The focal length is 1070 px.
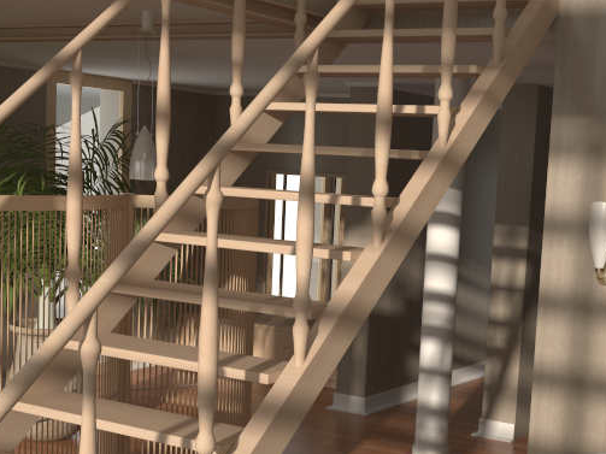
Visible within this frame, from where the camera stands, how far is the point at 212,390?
2.79m

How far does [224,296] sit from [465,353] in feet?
19.6

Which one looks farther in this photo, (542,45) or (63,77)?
(63,77)

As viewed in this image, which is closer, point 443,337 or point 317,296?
point 443,337

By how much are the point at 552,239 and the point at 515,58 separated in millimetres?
841

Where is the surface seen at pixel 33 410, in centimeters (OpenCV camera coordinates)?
(-83, 57, 334)

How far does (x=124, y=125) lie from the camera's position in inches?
351

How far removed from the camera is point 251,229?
4.74 metres

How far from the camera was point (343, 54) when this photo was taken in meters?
5.92

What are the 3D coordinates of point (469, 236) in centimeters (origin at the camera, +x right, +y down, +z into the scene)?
(142, 8, 904)

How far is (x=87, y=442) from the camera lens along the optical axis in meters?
2.45

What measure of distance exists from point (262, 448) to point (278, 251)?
812mm

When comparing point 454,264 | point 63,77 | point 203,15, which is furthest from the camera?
point 63,77

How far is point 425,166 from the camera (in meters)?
3.74

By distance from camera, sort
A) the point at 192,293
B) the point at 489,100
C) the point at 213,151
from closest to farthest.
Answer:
the point at 213,151 < the point at 192,293 < the point at 489,100

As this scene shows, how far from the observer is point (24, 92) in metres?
3.44

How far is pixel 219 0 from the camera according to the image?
14.6 ft

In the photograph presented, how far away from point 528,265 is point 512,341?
1.72 feet

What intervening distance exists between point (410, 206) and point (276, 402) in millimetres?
896

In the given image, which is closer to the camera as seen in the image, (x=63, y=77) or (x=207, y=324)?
(x=207, y=324)

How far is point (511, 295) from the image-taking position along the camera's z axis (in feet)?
23.3

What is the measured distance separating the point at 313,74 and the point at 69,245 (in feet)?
3.61

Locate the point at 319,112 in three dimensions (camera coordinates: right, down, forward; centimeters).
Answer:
(7, -46, 436)
